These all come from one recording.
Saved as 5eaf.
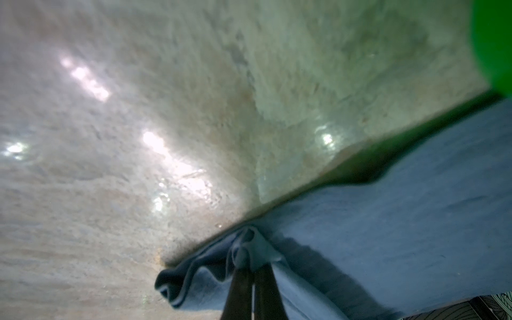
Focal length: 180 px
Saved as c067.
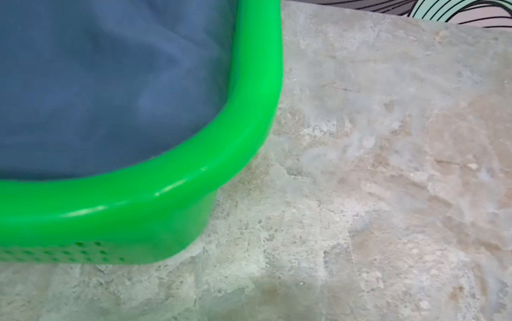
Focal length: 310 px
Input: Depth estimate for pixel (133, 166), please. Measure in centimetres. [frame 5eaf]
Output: 6 centimetres
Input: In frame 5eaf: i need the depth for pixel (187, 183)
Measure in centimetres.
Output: 7 centimetres
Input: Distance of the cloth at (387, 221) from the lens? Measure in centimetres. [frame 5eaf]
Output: 10 centimetres
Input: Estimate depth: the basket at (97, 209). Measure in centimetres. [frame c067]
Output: 8 centimetres
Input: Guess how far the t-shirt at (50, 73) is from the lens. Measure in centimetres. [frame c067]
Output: 18 centimetres
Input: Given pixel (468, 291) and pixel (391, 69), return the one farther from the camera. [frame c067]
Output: Pixel (391, 69)
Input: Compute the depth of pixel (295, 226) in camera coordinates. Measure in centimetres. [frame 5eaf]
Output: 9 centimetres
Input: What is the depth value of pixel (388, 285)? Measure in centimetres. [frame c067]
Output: 16 centimetres
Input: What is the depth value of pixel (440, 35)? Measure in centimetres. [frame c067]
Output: 35 centimetres
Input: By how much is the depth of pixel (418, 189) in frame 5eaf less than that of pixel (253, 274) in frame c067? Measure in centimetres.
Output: 8 centimetres
